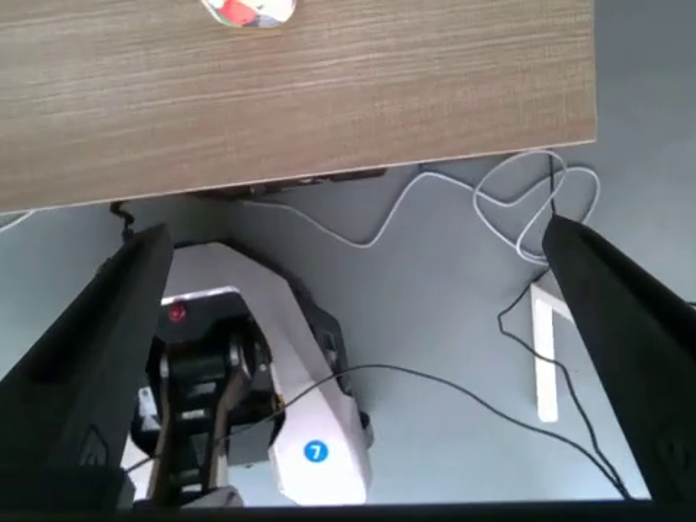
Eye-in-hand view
depth to the point at column 409, row 146 (centimetres): 33.6
nearer to lens (the point at column 63, row 249 / the point at column 359, row 77): point at column 359, row 77
the point at column 260, row 54 depth from viewpoint (centimetres): 32.2
the point at column 539, row 362 rearward offset from the point at column 358, row 71 (centimetres): 85.2
